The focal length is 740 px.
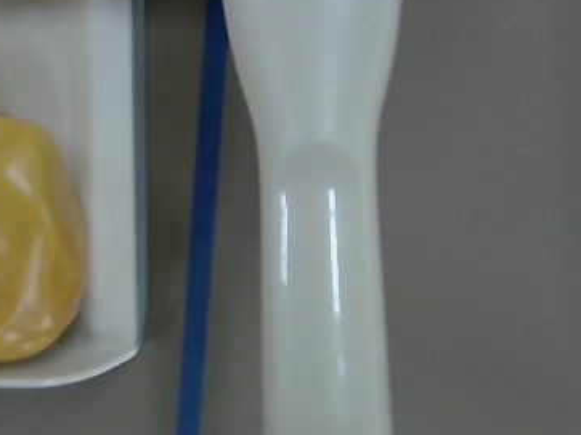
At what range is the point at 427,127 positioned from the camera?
0.958ft

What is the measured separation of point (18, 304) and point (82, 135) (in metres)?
0.076

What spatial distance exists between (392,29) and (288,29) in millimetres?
22

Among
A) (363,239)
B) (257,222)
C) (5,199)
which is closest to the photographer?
(363,239)

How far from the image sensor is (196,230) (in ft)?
1.017

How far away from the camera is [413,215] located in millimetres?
298

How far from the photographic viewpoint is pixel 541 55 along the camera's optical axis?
28.5 cm

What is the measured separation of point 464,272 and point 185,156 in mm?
122

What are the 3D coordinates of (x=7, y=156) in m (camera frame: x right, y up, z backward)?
(-0.102, 0.022, -0.262)

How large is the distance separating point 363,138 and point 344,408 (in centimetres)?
5.0

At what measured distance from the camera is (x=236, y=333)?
314 mm

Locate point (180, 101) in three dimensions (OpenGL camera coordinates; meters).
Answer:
(-0.045, 0.048, -0.303)

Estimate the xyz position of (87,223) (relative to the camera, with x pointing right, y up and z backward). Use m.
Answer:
(-0.085, -0.003, -0.308)

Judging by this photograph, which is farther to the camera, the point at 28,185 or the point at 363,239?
the point at 28,185

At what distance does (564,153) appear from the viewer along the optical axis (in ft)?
0.950

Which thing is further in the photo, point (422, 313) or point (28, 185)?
point (422, 313)

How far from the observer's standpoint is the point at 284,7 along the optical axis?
141 millimetres

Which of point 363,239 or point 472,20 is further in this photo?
point 472,20

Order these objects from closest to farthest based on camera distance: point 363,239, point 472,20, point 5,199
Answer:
point 363,239 → point 5,199 → point 472,20

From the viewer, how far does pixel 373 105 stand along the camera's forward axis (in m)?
0.145

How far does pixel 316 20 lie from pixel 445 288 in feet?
0.601

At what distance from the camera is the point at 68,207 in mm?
278

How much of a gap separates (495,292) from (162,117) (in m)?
0.152
